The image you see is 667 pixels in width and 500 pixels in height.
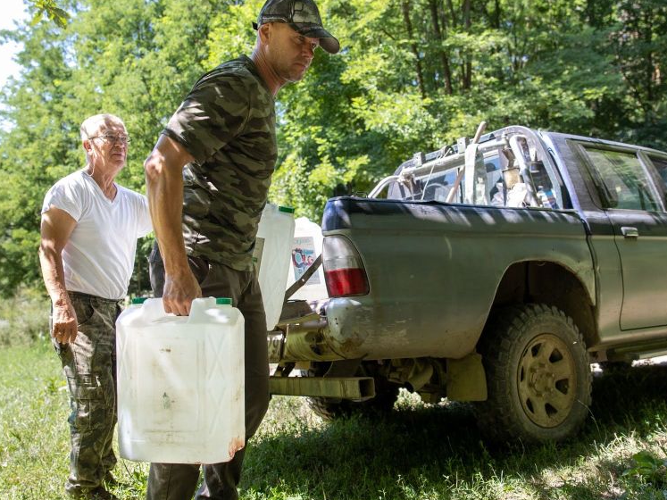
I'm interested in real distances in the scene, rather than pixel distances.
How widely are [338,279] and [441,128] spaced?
1348cm

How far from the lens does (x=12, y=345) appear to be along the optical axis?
15.0 m

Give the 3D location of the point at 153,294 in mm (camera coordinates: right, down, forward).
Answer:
(-700, 172, 2669)

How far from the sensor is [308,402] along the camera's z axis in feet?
18.0

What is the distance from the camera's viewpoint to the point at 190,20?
20.8 meters

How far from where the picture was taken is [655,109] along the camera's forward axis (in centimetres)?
2248

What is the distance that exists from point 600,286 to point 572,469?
1218 millimetres

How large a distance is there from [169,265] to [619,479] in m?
2.34

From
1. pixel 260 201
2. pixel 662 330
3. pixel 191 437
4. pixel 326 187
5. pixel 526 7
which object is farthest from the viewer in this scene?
pixel 526 7

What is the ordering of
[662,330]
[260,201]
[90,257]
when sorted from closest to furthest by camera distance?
[260,201]
[90,257]
[662,330]

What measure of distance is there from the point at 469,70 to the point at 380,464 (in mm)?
16215

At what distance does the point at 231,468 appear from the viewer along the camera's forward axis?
2.71m

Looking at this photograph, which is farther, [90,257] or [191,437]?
[90,257]

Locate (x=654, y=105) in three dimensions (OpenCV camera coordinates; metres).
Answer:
(10.54, -4.72, 22.77)

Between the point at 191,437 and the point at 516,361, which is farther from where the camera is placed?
the point at 516,361

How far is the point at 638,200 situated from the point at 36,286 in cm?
2225

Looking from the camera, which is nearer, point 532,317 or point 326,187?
point 532,317

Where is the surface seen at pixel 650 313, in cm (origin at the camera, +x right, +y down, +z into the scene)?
(206, 42, 448)

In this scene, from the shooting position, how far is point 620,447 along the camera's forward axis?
3.65 metres

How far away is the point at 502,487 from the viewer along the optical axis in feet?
10.6

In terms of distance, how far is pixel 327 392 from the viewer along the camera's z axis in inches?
133

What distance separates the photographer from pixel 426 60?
60.4ft

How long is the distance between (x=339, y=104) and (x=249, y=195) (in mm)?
14526
